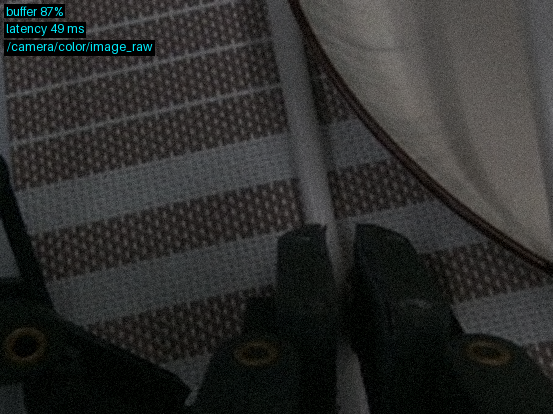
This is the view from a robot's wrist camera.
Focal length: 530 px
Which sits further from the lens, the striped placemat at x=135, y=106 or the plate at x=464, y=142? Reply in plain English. The striped placemat is the more distant one.
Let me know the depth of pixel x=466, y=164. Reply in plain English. Maybe 10.2 centimeters.
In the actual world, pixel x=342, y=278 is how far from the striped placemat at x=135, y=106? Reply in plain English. Approximately 6.6 centimeters.
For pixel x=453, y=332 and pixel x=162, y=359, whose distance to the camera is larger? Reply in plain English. Pixel x=162, y=359, it's more distant.
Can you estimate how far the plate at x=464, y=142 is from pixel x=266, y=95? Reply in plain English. My estimate is 4.6 centimeters.
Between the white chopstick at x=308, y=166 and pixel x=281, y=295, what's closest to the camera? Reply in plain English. It looks like pixel x=281, y=295 is nearer.
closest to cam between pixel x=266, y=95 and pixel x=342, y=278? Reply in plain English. Pixel x=342, y=278 is closer to the camera.
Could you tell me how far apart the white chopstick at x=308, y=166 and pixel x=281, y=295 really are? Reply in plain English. My estimate is 4.8 centimeters.
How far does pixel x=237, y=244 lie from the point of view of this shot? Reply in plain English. Estimated at 11.6 centimeters.
